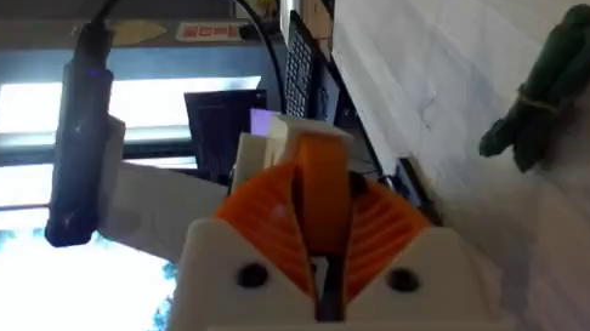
<question>Of the spot at 149,35 and the spot at 143,315, which sits deeper in the scene?</question>
<answer>the spot at 149,35</answer>
<question>What distance separates the spot at 163,47 from the spot at 28,190? A rough figure will do.</question>
<answer>around 1.4 metres</answer>
<question>Of the spot at 131,310 and the spot at 294,0, which one is farther from the camera?</question>
<answer>the spot at 131,310</answer>
